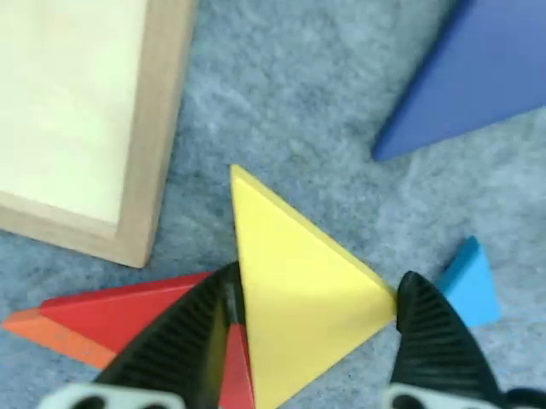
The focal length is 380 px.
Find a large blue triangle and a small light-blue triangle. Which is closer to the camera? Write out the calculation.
Large blue triangle: at (478, 77), depth: about 9.5 cm
Small light-blue triangle: at (468, 285), depth: about 12.7 cm
Compare the depths: 9.5 < 12.7
Answer: large blue triangle
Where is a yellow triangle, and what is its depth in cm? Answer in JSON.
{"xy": [294, 298], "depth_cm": 11.1}
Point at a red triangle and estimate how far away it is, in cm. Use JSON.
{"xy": [129, 311], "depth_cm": 13.4}
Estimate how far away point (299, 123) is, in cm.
11.3
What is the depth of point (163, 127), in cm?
10.6
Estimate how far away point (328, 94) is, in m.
0.11
